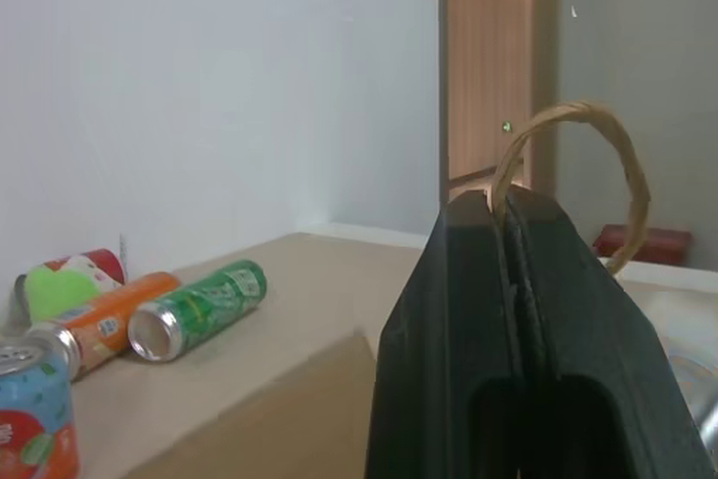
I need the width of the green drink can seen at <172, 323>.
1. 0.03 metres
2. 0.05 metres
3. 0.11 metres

2

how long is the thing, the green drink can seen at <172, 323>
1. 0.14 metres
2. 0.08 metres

1

